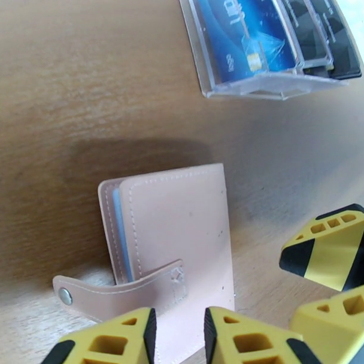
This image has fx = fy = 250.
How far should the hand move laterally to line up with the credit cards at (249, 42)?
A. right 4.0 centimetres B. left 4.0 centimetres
A
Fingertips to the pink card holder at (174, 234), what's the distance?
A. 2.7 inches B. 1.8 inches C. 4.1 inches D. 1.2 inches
B
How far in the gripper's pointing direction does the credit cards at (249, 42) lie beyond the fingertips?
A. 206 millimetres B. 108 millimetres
B
